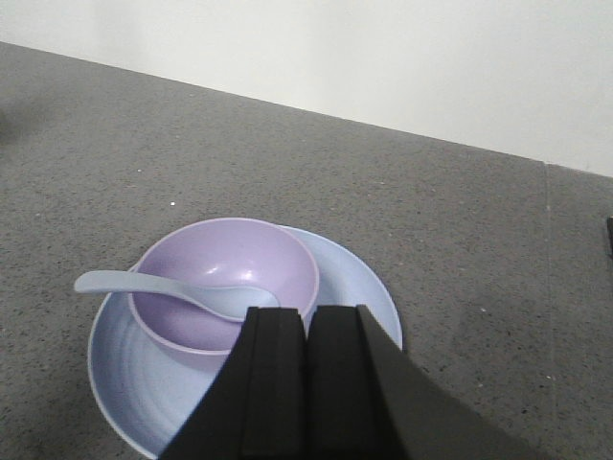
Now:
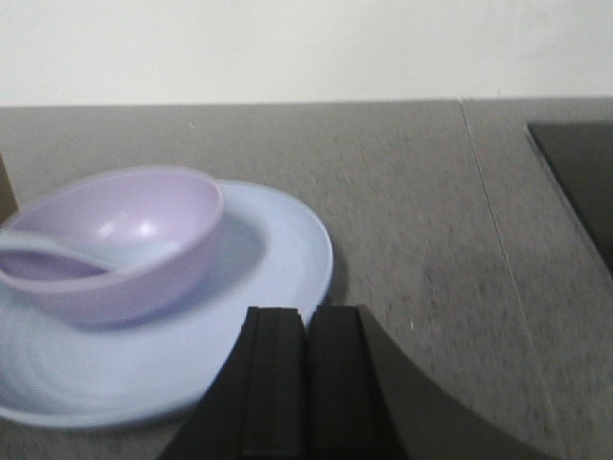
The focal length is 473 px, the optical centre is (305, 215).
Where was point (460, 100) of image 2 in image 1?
[546, 164]
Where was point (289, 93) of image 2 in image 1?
[380, 118]
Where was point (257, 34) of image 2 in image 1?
[363, 58]
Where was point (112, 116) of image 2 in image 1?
[212, 105]
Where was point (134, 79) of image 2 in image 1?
[237, 71]
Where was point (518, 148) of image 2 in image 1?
[592, 243]
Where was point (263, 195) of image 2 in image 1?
[346, 256]
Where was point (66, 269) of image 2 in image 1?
[178, 301]
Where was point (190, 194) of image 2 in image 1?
[286, 250]
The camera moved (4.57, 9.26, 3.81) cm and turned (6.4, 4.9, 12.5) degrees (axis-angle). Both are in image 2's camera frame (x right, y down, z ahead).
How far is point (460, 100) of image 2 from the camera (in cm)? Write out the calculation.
Same point in image 1: (546, 164)
Lens distortion: small
With the camera's turn undone = (546, 164) rotated by (-6.4, -4.9, -12.5) degrees = (485, 173)
Parallax in y = 173 - 100 = 73 px
Pixels from centre = 173 - 215 = -42 px
Depth = (focal length * move down - pixels from centre * move ahead) / parallax = (473 * 9.26 - (-42) * 3.81) / 73 = (4379.98 - (-160.02)) / 73 = 4540 / 73 = 62.2 cm
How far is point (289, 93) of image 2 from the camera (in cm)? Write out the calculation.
Same point in image 1: (380, 118)
Lens distortion: small
With the camera's turn undone = (380, 118) rotated by (-6.4, -4.9, -12.5) degrees = (322, 163)
Parallax in y = 163 - 93 = 70 px
Pixels from centre = 163 - 215 = -52 px
Depth = (focal length * move down - pixels from centre * move ahead) / parallax = (473 * 9.26 - (-52) * 3.81) / 70 = (4379.98 - (-198.12)) / 70 = 4578.1 / 70 = 65.4 cm
